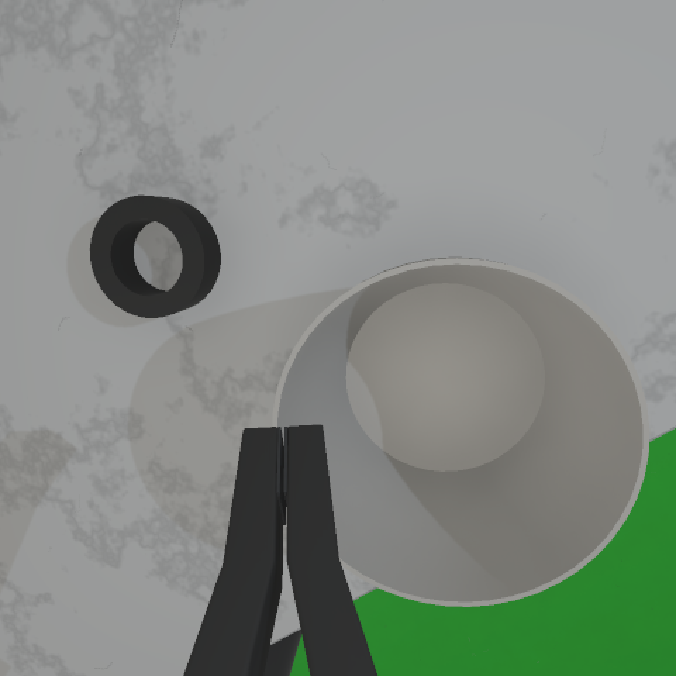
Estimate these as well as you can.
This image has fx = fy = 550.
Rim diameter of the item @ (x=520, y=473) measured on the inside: 11.0 centimetres
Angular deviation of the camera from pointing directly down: 15 degrees
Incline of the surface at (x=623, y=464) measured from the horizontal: 87 degrees
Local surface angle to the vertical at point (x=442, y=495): 16 degrees
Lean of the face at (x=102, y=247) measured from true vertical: 90 degrees
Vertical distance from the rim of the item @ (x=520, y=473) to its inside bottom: 6.9 centimetres
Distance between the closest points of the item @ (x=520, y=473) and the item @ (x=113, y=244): 5.9 centimetres
